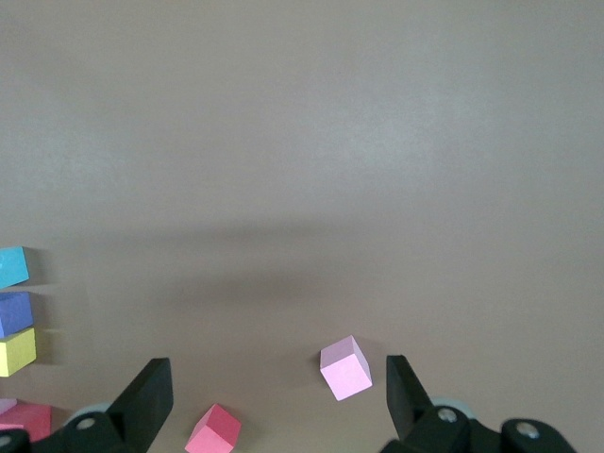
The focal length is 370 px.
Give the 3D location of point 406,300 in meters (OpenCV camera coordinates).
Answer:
(0.166, 0.118, 0.595)

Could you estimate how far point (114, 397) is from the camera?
65.5 centimetres

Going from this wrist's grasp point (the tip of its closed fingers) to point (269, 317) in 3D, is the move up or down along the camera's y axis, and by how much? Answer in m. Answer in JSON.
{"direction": "down", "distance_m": 0.091}

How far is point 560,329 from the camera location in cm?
58.6

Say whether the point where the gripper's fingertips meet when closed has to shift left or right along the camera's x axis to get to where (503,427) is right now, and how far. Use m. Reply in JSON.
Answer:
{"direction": "right", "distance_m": 0.067}

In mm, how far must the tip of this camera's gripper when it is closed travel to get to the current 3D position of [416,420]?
68

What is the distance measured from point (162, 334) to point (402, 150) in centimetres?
50.4

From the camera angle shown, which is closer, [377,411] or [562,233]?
[562,233]

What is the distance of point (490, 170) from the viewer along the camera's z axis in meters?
0.556

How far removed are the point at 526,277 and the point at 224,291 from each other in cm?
48.9

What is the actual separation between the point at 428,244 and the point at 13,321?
27.30 inches

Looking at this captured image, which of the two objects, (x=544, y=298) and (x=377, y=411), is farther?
(x=377, y=411)

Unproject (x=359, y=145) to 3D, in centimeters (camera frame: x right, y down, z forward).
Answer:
(8.4, -12.7, 56.3)

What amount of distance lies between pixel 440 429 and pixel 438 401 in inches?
22.84

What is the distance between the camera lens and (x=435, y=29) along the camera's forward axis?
53.2 centimetres

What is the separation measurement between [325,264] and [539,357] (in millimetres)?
385

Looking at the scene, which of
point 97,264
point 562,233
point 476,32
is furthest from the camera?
point 97,264

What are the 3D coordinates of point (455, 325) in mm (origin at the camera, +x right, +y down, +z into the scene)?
(247, 159, 596)

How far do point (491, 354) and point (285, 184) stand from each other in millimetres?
439

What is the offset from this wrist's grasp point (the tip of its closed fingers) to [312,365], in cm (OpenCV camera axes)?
(2.5, 17.5, 45.8)

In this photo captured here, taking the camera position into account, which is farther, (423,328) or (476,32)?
(423,328)

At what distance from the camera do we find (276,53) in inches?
21.68

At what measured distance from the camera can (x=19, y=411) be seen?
644mm

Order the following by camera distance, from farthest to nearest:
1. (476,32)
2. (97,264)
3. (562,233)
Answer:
(97,264), (562,233), (476,32)

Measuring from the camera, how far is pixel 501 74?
0.535 meters

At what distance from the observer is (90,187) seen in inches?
23.60

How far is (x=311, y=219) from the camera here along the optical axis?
1.919 ft
